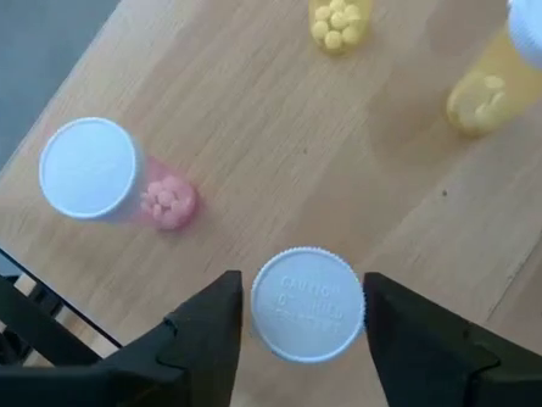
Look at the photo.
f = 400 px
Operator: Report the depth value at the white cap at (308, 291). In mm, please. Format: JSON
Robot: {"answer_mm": 89}
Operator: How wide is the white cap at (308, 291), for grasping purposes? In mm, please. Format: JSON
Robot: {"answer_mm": 26}
